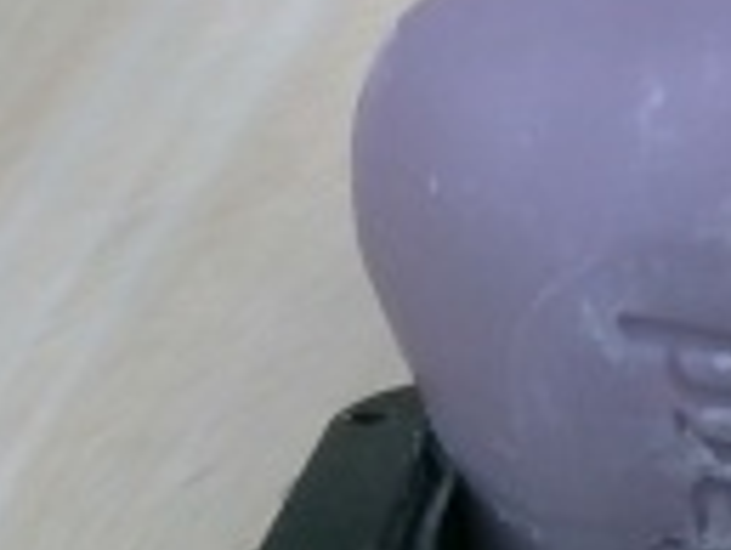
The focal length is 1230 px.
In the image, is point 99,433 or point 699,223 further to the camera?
point 99,433

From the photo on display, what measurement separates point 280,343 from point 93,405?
0.023m

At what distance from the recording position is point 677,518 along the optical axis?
0.245 ft

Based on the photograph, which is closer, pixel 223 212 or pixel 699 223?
pixel 699 223

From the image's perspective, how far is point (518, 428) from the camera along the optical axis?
7.8cm

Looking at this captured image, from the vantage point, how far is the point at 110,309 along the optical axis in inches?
5.98

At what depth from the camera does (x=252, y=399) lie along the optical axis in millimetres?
148

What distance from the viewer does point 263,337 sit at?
0.148 m

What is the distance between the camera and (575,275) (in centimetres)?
7.3

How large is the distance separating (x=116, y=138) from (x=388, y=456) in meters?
0.077

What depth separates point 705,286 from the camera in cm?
7.0

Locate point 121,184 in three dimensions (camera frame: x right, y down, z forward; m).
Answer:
(-0.027, -0.010, 0.153)

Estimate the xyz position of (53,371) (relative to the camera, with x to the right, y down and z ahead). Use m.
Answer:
(-0.035, 0.012, 0.152)

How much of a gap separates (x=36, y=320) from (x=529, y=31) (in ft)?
0.306

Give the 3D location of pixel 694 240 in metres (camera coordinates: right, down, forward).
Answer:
(0.019, -0.002, 0.070)

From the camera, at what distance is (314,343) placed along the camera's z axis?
147mm

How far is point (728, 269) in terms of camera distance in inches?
2.74

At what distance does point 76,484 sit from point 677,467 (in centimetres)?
9.3

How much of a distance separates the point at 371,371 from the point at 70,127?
0.149ft

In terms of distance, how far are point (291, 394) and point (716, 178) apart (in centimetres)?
8.5
